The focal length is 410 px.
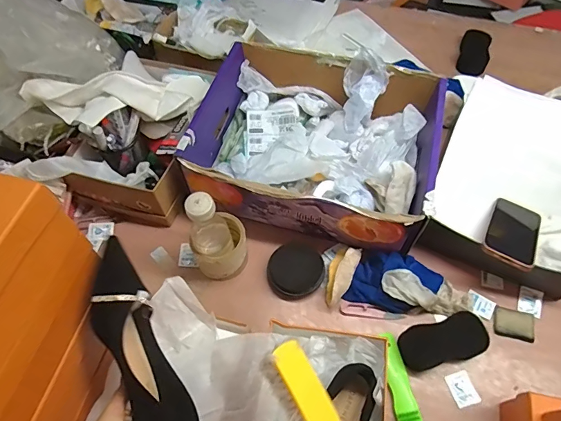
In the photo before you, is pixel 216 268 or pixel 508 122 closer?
pixel 216 268

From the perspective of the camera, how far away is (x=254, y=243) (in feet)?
2.414

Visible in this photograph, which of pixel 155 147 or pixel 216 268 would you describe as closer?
pixel 216 268

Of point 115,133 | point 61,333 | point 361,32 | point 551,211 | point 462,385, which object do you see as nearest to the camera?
point 61,333

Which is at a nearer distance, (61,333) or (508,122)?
(61,333)

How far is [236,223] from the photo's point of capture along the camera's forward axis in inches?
26.35

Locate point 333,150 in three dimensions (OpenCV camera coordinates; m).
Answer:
(0.100, -0.114, 0.774)

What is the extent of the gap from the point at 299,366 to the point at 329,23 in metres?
0.869

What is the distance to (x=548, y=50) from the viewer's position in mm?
1022

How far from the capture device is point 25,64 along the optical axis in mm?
688

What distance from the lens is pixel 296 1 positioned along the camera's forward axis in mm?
1059

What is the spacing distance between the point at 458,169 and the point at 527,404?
0.386 meters

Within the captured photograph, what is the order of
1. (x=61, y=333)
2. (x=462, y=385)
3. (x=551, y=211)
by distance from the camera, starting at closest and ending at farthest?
(x=61, y=333)
(x=462, y=385)
(x=551, y=211)

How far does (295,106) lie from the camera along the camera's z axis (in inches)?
32.16

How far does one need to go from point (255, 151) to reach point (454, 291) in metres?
0.439

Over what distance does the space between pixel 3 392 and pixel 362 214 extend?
18.60 inches

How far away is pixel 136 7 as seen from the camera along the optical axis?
977mm

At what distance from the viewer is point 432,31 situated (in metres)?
1.049

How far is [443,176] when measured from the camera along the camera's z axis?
73.0 cm

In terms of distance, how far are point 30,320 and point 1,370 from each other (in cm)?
4.7

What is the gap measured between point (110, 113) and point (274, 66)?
331 mm

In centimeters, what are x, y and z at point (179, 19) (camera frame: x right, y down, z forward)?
(-22.7, -42.8, 91.6)

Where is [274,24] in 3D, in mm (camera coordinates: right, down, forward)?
(-14, -454, 996)
